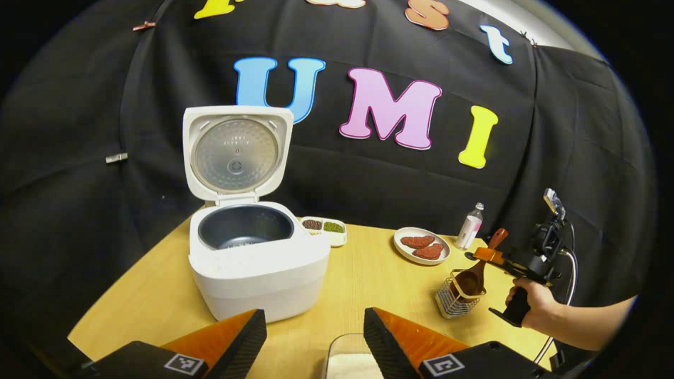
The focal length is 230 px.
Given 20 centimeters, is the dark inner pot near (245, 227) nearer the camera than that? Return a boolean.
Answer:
False
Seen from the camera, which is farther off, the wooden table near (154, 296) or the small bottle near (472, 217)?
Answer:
small bottle
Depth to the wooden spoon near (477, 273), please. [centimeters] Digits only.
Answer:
39.8
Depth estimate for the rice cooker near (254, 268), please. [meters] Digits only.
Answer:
0.286
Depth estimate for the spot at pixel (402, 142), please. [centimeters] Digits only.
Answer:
81.3
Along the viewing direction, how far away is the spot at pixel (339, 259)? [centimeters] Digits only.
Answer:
60.6
